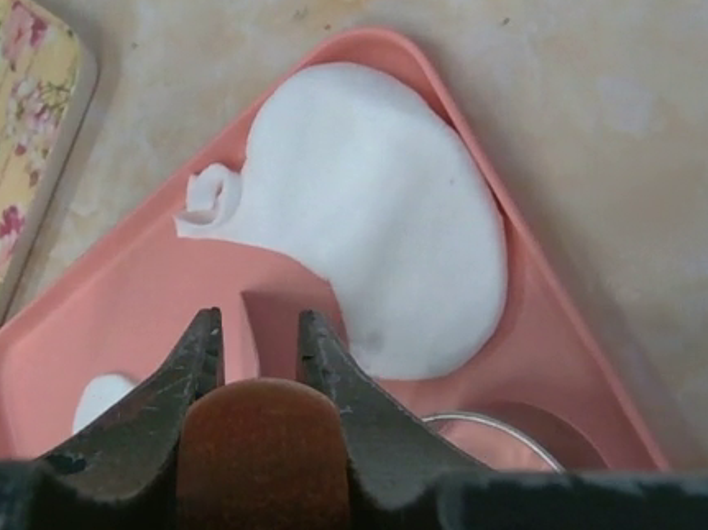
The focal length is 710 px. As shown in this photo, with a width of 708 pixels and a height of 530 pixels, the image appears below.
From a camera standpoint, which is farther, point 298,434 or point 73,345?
point 73,345

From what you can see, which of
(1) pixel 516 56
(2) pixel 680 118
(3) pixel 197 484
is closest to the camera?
(3) pixel 197 484

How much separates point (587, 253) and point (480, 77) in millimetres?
69

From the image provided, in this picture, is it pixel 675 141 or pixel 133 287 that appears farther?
pixel 133 287

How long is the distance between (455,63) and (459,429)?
12.5cm

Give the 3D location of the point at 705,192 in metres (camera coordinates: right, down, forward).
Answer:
(0.099, -0.021, 0.210)

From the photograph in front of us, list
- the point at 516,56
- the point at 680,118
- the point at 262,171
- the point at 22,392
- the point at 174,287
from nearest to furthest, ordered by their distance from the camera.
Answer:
the point at 680,118, the point at 516,56, the point at 262,171, the point at 174,287, the point at 22,392

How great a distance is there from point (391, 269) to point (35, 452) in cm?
23.9

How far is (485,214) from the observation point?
23.0 cm

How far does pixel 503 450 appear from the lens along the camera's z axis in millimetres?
233

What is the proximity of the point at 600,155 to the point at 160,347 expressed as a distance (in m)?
0.202

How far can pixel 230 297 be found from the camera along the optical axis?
29.7 cm

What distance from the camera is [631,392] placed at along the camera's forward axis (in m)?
0.219

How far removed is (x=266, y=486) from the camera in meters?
0.083

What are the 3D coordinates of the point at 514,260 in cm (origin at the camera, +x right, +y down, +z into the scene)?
(5.1, -0.2, 23.6)

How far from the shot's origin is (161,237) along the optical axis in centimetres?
32.1

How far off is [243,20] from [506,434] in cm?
19.8

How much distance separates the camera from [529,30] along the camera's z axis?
0.775 ft

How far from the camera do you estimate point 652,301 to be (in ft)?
0.711

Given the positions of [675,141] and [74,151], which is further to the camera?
[74,151]

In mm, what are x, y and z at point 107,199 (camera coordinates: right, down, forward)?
(-124, -33, 345)

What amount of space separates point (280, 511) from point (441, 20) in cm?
21.0

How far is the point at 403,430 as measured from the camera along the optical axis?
9.2 cm
